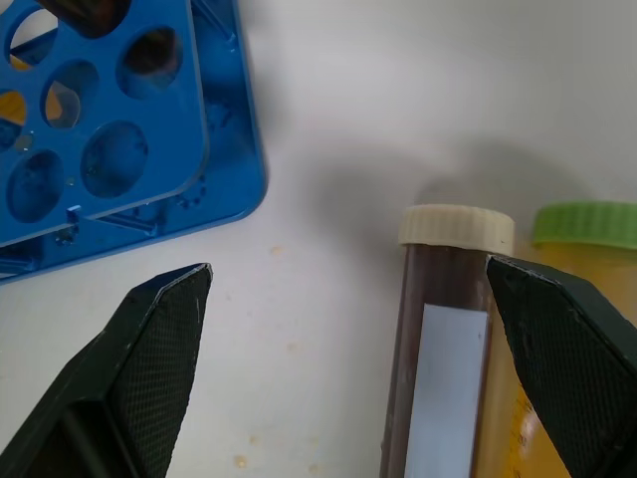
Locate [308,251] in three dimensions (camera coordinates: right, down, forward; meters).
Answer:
(-0.002, 0.006, 0.160)

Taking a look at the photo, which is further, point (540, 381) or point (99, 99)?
point (99, 99)

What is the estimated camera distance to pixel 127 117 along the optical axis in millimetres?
135

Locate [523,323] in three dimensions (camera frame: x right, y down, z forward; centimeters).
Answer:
(4.5, 1.8, 8.3)

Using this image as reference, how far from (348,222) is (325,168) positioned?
0.03 metres

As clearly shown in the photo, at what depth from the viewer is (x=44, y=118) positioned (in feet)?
0.48

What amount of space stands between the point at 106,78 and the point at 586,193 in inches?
6.87

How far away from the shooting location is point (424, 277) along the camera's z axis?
4.73 inches

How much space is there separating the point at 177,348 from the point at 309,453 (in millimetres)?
97

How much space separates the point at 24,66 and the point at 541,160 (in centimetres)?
20.4

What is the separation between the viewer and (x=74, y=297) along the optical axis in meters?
0.19

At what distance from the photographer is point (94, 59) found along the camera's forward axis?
0.14 meters

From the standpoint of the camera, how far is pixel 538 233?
0.12 m

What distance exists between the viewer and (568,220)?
113mm

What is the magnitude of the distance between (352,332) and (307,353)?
20mm

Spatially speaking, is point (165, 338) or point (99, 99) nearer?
point (165, 338)

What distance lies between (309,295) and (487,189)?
0.255 ft

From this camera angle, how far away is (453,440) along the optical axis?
0.11 metres

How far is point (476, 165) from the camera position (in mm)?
144

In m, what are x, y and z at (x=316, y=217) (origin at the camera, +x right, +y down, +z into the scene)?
(0.001, -0.008, 0.160)

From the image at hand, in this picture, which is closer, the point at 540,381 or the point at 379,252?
the point at 540,381
